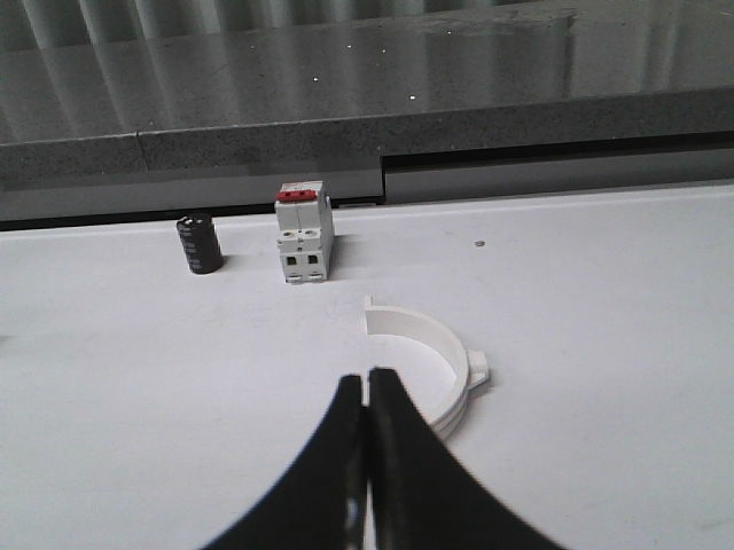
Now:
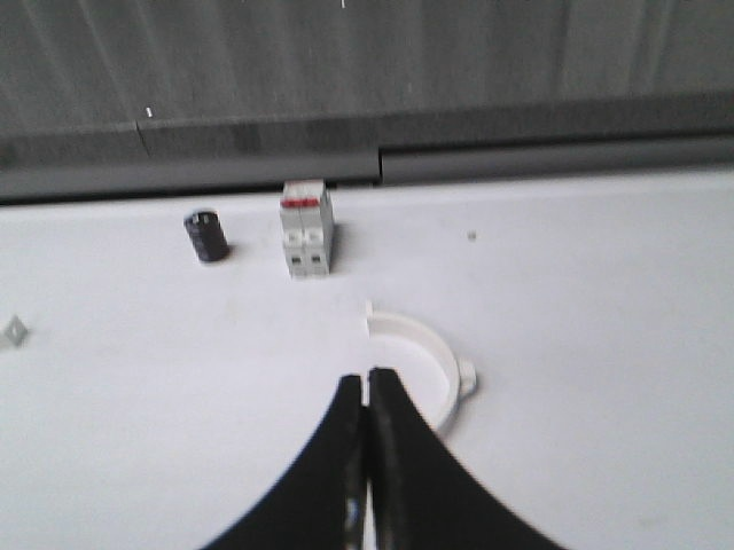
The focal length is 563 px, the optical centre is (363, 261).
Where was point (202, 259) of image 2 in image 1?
[193, 268]
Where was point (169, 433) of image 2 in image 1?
[137, 431]
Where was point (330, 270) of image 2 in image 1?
[329, 276]
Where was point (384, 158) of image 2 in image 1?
[388, 173]
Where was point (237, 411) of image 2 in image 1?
[216, 408]
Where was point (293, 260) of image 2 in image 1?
[288, 260]
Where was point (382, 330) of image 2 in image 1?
[382, 329]
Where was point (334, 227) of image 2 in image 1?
[334, 236]
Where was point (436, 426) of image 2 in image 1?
[441, 413]
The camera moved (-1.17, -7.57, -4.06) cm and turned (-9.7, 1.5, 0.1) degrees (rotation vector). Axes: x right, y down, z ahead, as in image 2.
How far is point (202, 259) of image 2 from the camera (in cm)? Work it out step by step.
In image 1: (193, 268)
Lens distortion: small
Without the rotation = (193, 268) rotated by (9.7, -1.5, -0.1) degrees = (174, 172)
Disparity in y = 172 − 259 = -87 px
Pixels from centre = 172 − 261 = -89 px
Depth = (focal length × move down − pixels from centre × move ahead) ÷ disparity = (563 × (-7.57) − (-89) × (-4.06)) ÷ (-87) = (-4261.91 − 361.34) ÷ (-87) = -4623.25 ÷ (-87) = 53.1 cm
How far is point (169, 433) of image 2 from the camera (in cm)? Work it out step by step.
In image 1: (137, 431)
Lens distortion: small
Without the rotation = (137, 431) rotated by (9.7, -1.5, -0.1) degrees = (128, 333)
Disparity in y = 333 − 433 = -100 px
Pixels from centre = 333 − 261 = 72 px
Depth = (focal length × move down − pixels from centre × move ahead) ÷ disparity = (563 × (-7.57) − 72 × (-4.06)) ÷ (-100) = (-4261.91 − (-292.32)) ÷ (-100) = -3969.59 ÷ (-100) = 39.7 cm
